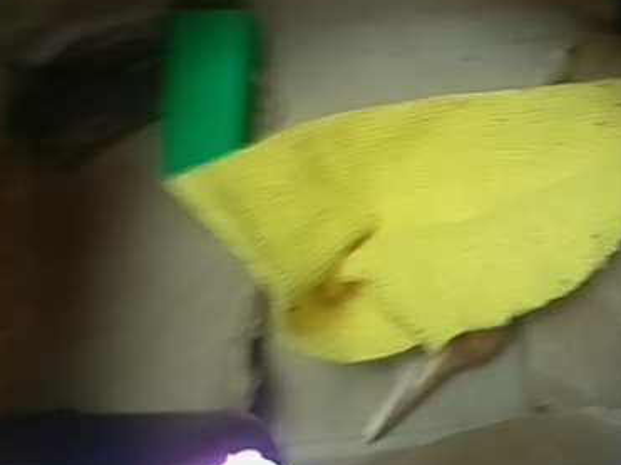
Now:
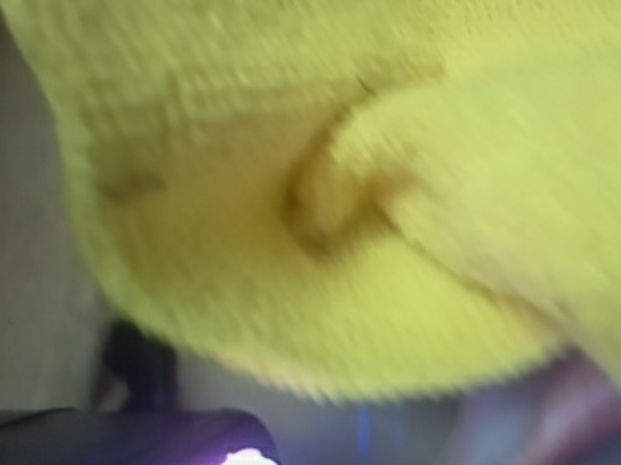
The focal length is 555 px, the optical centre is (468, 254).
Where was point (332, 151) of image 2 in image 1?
[336, 274]
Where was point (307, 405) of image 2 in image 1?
[327, 366]
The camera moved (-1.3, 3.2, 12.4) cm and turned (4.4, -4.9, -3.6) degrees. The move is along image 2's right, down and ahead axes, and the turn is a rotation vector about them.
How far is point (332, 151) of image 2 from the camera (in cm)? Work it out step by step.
Same point in image 1: (336, 274)
Lens distortion: small
Without the rotation = (336, 274) rotated by (-4.4, 4.9, 3.6) degrees = (382, 309)
Disparity in y = 309 - 151 = 158 px
Pixels from centre = 309 - 254 = 55 px
Depth = (focal length * move down - pixels from centre * move ahead) / disparity = (555 * 3.2 - 55 * 12.4) / 158 = (1776 - 682) / 158 = 1094 / 158 = 6.9 cm
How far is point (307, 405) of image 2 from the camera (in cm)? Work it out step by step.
Same point in image 1: (327, 366)
Lens distortion: small
Without the rotation = (327, 366) rotated by (-4.4, 4.9, 3.6) degrees = (366, 401)
Disparity in x = 366 - 307 = 59 px
Pixels from centre = 366 - 468 = -102 px
Depth = (focal length * move right - pixels from centre * move ahead) / disparity = (555 * (-1.3) - (-102) * 12.4) / 59 = (-721.5 - (-1264.8)) / 59 = 543.3 / 59 = 9.2 cm
